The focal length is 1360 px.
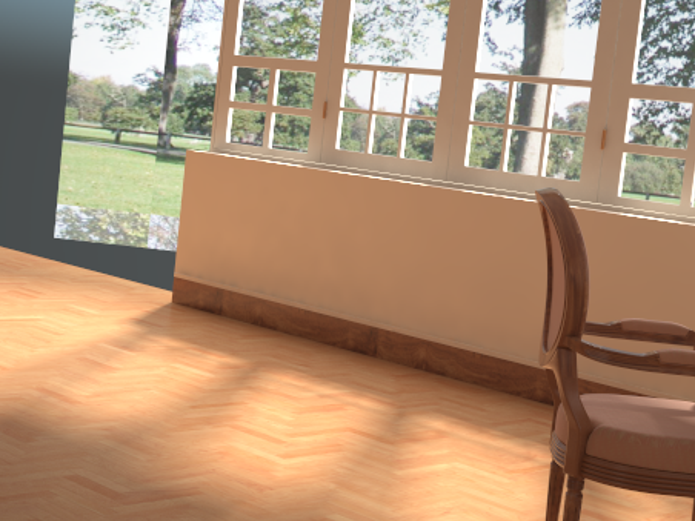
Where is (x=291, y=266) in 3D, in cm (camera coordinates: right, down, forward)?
(-26, 3, 656)

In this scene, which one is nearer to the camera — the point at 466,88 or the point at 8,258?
the point at 466,88

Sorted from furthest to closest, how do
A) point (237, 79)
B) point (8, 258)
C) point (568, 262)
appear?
point (8, 258) > point (237, 79) > point (568, 262)

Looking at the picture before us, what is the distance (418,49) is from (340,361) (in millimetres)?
1462

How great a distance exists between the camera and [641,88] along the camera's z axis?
5.30 m

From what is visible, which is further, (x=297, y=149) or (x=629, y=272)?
(x=297, y=149)

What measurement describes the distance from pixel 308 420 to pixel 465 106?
6.13 ft

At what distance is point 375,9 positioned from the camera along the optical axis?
21.0 feet

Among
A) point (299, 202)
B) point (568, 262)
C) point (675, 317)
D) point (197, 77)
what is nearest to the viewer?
point (568, 262)

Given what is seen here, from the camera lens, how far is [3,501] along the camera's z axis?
3.47 meters

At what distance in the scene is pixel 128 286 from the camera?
7.68 meters

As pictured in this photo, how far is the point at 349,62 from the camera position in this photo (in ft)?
21.4

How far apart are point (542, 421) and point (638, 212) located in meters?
0.93

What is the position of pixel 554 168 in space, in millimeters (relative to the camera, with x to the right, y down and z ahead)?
(860, -384, 5621)

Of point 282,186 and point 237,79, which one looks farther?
point 237,79

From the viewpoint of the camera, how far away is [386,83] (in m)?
6.34

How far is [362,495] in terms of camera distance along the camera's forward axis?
3.82 m

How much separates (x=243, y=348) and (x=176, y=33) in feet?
24.6

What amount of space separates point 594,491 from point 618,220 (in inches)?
55.6

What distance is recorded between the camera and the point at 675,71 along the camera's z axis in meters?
5.19

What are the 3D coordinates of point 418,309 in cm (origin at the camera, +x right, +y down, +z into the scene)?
(31, 21, 595)

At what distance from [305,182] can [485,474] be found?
8.53ft

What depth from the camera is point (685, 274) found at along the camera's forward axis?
497 centimetres
